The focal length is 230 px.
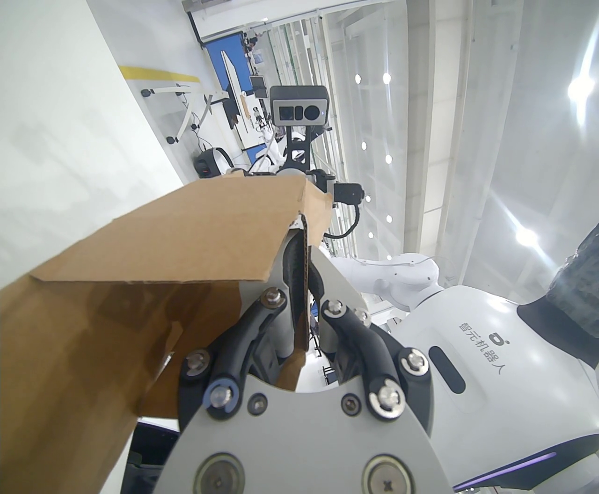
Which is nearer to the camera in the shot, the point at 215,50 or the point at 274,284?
the point at 274,284

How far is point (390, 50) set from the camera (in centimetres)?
409.2

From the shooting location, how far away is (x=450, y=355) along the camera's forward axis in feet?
1.031

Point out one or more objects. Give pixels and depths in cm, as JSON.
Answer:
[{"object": "carton", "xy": [164, 243], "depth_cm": 9.0}]

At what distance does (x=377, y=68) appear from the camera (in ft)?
14.631

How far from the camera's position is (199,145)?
273.9 cm

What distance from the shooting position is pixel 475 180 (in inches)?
161.81

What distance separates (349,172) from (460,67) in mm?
3396

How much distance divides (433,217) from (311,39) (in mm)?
4953

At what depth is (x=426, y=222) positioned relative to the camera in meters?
5.320

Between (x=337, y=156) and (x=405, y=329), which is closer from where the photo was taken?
(x=405, y=329)

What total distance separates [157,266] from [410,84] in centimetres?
563.8

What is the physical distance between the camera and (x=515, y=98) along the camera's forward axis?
3094 millimetres

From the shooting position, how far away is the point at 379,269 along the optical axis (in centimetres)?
54.8

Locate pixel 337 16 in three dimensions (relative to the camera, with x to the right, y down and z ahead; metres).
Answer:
(0.649, -4.880, 4.428)

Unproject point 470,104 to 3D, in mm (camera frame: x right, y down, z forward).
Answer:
(2881, -2511, 3724)

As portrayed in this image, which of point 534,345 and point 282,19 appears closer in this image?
point 534,345

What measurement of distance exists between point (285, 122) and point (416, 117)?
5.332 m
